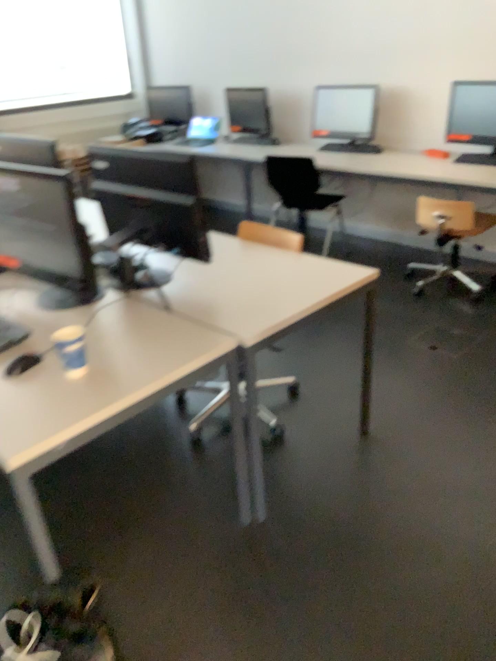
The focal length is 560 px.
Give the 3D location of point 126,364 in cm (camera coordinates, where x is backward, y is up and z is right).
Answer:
(-154, -11, -33)

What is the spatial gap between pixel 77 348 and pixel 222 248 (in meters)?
1.03

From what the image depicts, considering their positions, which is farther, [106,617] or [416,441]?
[416,441]

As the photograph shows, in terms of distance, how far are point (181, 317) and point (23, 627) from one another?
36.6 inches

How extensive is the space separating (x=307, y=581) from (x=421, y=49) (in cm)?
363

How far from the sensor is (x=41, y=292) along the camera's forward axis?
2.05 m

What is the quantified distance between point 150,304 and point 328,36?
3401 mm

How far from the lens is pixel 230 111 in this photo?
4.85 metres

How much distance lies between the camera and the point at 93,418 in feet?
4.37

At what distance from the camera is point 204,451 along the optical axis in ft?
7.60

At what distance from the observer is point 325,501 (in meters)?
2.02

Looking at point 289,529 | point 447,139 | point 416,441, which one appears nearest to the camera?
point 289,529

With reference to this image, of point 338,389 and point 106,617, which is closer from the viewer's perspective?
point 106,617

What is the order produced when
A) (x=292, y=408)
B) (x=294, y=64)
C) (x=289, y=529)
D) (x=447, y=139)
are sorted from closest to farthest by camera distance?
1. (x=289, y=529)
2. (x=292, y=408)
3. (x=447, y=139)
4. (x=294, y=64)

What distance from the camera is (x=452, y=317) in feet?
10.8

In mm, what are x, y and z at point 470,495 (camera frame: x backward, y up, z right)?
(-1997, -618, 800)

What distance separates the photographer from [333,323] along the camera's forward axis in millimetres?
3363

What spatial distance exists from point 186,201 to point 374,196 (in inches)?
118

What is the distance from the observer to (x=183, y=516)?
199 cm

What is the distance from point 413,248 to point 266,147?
1.49 metres

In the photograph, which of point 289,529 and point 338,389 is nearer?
point 289,529

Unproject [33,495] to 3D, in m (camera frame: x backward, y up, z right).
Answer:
(-1.57, -0.48, -0.60)

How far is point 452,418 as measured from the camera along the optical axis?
242 cm
